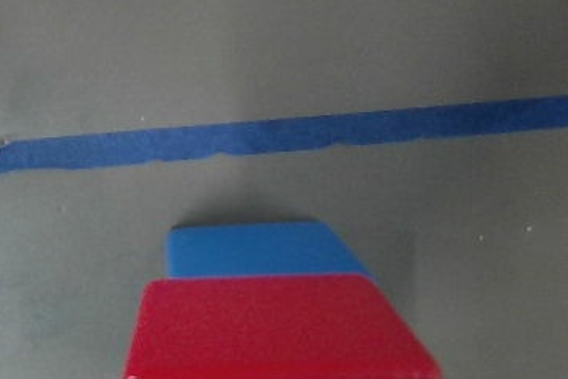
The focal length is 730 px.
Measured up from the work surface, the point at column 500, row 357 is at 0.0 centimetres.
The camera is 20.7 centimetres above the work surface.
